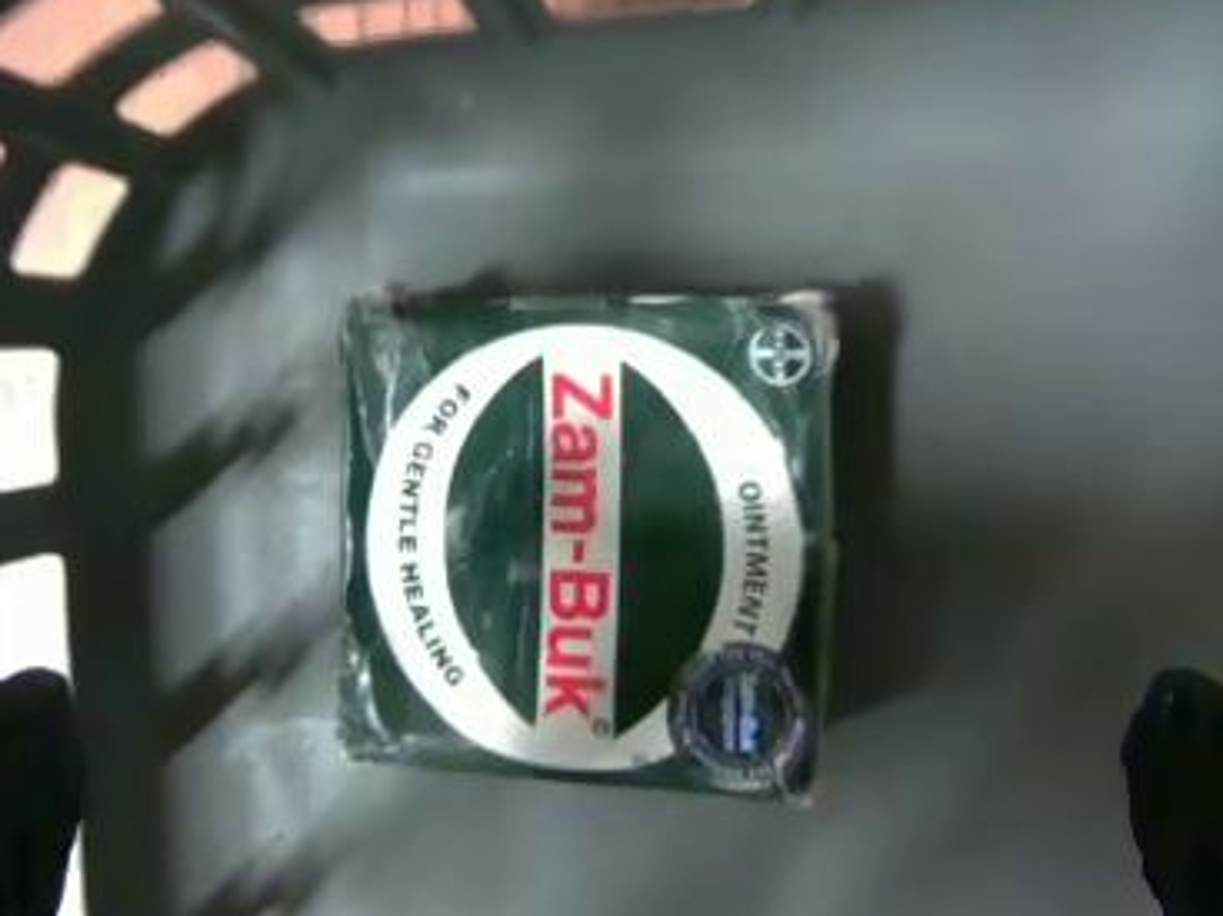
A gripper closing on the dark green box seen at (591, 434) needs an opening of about 6.1cm.
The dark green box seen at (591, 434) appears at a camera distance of 13.4cm.
